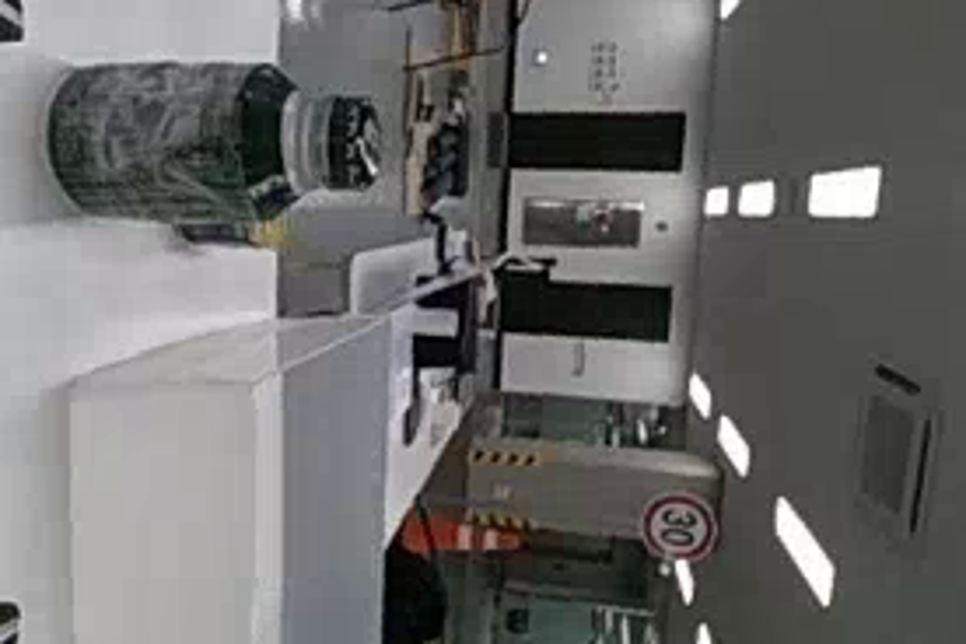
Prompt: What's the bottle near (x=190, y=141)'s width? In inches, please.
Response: Around 2.6 inches

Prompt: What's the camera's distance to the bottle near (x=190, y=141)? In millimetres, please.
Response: Around 294 millimetres

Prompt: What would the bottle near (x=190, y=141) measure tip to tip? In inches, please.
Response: Around 5.3 inches

